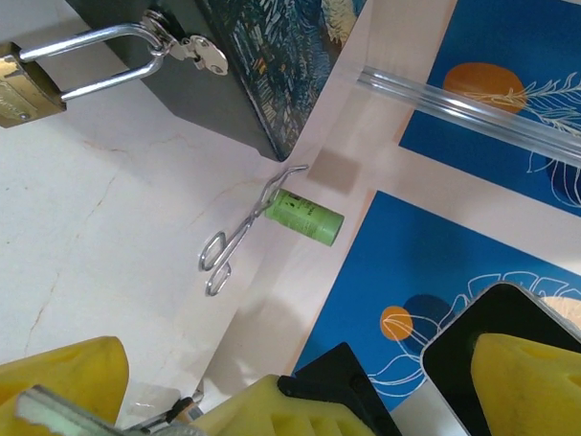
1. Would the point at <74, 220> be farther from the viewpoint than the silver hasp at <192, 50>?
yep
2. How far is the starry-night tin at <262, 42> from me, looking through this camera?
Maybe 15.5 cm.
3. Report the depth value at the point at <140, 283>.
Approximately 31.3 cm.
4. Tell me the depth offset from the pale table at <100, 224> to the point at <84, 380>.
Close to -16.1 cm.
